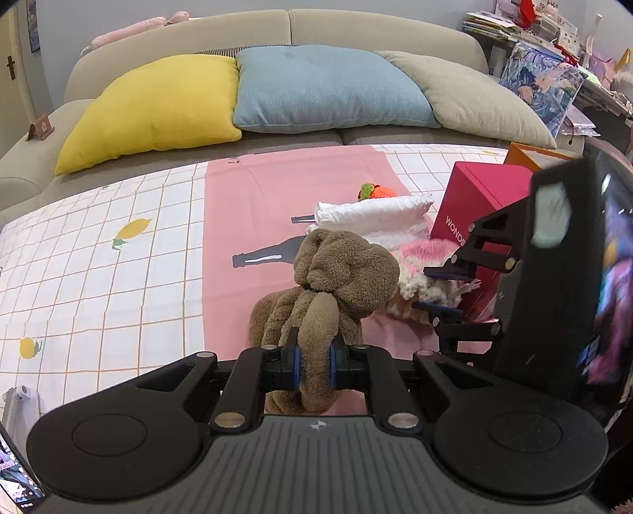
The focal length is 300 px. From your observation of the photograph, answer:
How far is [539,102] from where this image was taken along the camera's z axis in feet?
2.11

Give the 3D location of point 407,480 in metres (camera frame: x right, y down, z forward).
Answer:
(0.016, 0.040, 0.041)

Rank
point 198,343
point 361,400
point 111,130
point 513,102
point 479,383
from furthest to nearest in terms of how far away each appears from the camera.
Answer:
point 513,102, point 111,130, point 198,343, point 361,400, point 479,383

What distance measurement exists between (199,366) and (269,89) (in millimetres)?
527

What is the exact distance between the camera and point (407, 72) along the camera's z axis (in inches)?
23.68

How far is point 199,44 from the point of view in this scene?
2.676 feet

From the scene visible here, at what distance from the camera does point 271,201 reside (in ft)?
1.24

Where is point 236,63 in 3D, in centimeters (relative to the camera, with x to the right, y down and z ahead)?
(-20.9, -51.4, 60.5)

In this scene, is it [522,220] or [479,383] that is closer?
[479,383]

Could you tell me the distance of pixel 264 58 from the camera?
0.55 m

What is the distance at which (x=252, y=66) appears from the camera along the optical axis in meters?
0.53

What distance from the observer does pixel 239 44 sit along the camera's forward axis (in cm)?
85.0

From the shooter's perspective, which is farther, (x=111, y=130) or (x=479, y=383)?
(x=111, y=130)

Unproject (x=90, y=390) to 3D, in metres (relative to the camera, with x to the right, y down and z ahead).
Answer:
(-0.217, 0.120, 0.198)

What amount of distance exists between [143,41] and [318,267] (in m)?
1.26

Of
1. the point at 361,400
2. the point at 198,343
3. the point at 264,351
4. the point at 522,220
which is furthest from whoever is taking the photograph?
the point at 198,343

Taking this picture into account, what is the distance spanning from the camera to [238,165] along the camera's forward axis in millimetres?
435

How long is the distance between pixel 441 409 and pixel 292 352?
0.06m

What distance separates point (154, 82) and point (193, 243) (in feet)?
1.42

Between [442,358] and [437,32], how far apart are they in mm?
1474

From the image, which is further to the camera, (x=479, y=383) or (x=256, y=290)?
(x=256, y=290)

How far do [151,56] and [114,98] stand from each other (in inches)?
23.29

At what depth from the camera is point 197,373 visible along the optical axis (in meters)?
0.08
